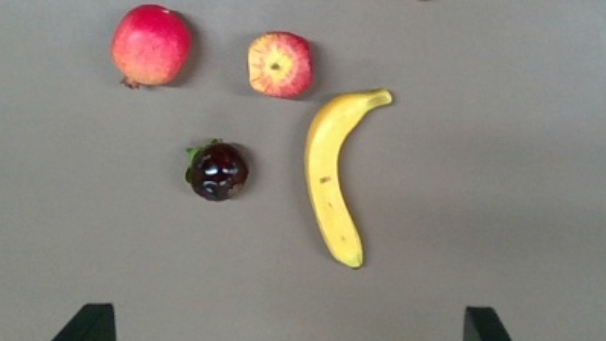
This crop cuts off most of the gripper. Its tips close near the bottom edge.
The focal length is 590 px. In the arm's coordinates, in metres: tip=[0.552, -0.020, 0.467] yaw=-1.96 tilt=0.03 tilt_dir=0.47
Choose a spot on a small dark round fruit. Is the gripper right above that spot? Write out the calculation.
Small dark round fruit: at (218, 169)
Going straight down, the gripper lands at: (328, 147)
Offset right in the image ≈ -0.109 m
Offset up in the image ≈ -0.018 m
Image right, in the arm's axes = (cos(yaw), sin(yaw)) = (cos(-1.96), sin(-1.96)) = (-0.379, -0.925)
Image up, in the arm's axes = (-sin(yaw), cos(yaw)) = (0.925, -0.379)
Move = offset right * image right + offset up * image up = -0.109 * (-0.379, -0.925) + (-0.018) * (0.925, -0.379) = (0.025, 0.108) m
Goal = tip + move = (0.552, -0.020) + (0.025, 0.108) = (0.577, 0.088) m
Distance to move = sqrt(0.025^2 + 0.108^2) = 0.111 m
Lined up (within 0.02 m)? 0.111 >= 0.02, so no
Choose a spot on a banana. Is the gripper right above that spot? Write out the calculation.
Banana: at (346, 108)
Going straight down, the gripper lands at: (328, 147)
Offset right in the image ≈ 0.020 m
Offset up in the image ≈ 0.039 m
Image right, in the arm's axes = (cos(yaw), sin(yaw)) = (cos(-1.96), sin(-1.96)) = (-0.379, -0.925)
Image up, in the arm's axes = (-sin(yaw), cos(yaw)) = (0.925, -0.379)
Move = offset right * image right + offset up * image up = 0.020 * (-0.379, -0.925) + 0.039 * (0.925, -0.379) = (0.028, -0.033) m
Goal = tip + move = (0.552, -0.020) + (0.028, -0.033) = (0.580, -0.053) m
Distance to move = sqrt(0.028^2 + (-0.033)^2) = 0.043 m
Lined up (within 0.02 m)? 0.043 >= 0.02, so no
